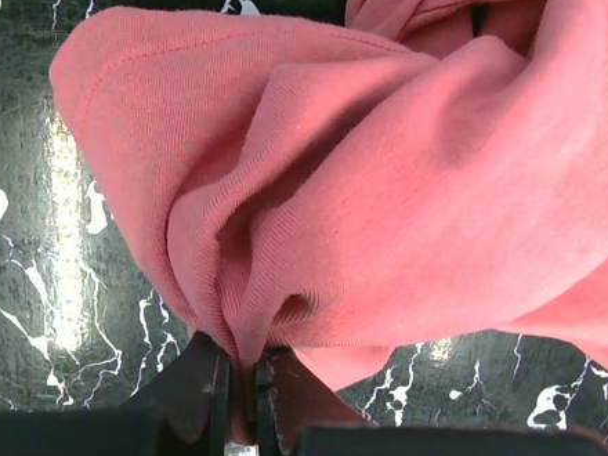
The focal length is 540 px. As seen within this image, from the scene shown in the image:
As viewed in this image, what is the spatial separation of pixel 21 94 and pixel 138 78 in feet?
0.289

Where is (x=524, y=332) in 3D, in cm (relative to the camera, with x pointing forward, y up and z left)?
(26.9, -5.1, -10.6)

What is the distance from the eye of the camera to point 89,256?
22.8 cm

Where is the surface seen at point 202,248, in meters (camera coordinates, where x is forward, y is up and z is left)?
(0.116, -0.004, 0.022)

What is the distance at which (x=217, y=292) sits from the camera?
116mm

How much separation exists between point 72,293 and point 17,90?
89 millimetres

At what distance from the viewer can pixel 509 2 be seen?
20.1cm

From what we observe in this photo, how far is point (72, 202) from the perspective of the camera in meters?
0.220

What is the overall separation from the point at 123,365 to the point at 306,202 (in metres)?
0.165

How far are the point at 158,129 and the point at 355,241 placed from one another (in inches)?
2.33

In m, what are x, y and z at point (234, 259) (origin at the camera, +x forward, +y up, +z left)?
(0.120, -0.007, 0.016)

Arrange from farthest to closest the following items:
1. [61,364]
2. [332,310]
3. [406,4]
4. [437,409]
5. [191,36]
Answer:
[437,409]
[61,364]
[406,4]
[191,36]
[332,310]

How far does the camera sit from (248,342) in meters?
0.111

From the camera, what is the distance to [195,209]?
0.121 metres

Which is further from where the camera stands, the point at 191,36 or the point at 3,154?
the point at 3,154

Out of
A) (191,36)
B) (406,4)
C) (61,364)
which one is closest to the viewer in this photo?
(191,36)

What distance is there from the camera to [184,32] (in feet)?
0.510

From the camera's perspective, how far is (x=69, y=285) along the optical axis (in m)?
0.230

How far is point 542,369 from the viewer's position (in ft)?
0.980

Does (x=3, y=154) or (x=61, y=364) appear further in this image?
(x=61, y=364)

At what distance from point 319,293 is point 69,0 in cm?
15.4
